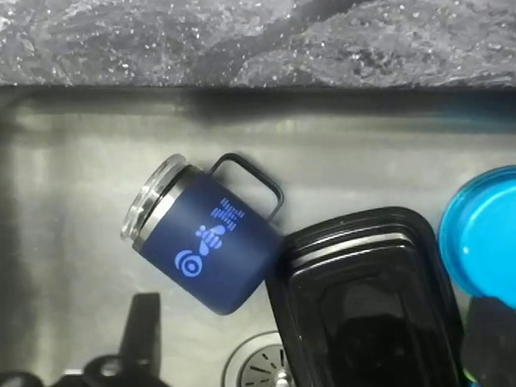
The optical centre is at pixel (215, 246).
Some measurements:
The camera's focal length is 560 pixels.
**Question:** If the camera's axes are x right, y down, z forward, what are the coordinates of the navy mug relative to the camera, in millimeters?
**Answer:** [1, 4, 435]

